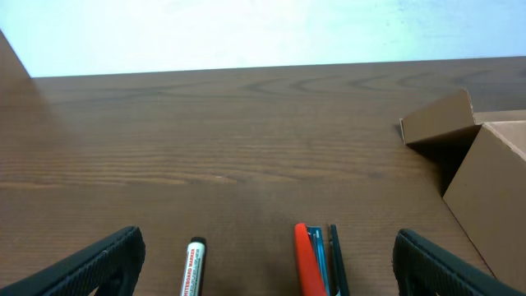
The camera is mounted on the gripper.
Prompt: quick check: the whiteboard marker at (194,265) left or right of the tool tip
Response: left

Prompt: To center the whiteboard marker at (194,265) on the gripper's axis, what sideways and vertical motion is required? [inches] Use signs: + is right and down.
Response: [-2.4, 4.9]

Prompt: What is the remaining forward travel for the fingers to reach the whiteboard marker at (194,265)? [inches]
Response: 3.7

